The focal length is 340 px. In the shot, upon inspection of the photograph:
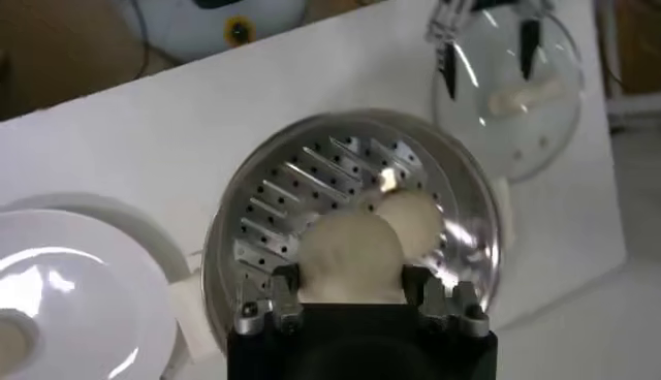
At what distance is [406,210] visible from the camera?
36.9 centimetres

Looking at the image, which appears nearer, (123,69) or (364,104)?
(364,104)

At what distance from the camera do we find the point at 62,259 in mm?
447

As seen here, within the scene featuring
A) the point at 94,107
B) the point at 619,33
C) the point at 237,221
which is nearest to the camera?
the point at 237,221

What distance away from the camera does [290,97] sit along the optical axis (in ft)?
1.60

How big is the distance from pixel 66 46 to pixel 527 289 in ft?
4.53

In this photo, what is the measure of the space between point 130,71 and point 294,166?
0.98 metres

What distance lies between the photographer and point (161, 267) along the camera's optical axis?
18.90 inches

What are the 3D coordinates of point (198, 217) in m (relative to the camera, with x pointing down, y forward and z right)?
(0.037, 0.481, -0.193)

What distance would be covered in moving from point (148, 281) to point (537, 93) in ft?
2.01

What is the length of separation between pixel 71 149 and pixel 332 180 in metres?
0.35

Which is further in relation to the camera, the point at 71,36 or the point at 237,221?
the point at 71,36

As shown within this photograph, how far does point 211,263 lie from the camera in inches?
12.00

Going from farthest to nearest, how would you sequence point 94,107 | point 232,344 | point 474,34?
1. point 474,34
2. point 94,107
3. point 232,344

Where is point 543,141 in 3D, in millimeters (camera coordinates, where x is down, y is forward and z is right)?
(-86, 585, 365)

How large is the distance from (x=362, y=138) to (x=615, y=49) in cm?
169.0

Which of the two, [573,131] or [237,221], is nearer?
[237,221]

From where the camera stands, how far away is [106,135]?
442mm

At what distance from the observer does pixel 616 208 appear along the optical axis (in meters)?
0.65

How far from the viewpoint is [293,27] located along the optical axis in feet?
3.12

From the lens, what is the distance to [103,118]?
0.44 m

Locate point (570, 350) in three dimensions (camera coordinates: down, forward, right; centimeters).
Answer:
(26.3, 55.4, 39.0)

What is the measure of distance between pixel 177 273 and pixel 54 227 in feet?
0.53
